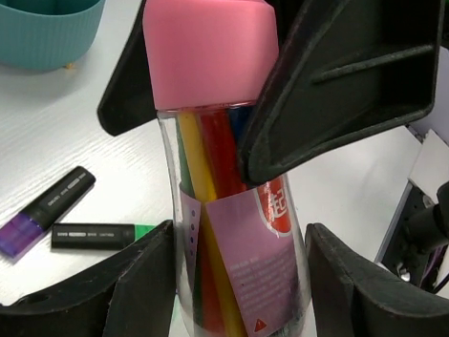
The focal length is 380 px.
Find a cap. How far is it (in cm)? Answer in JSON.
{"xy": [212, 49], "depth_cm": 10.3}
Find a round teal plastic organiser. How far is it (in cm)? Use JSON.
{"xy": [23, 15], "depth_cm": 32.0}
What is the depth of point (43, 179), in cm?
35.6
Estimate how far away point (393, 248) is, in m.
0.562
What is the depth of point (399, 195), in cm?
64.3
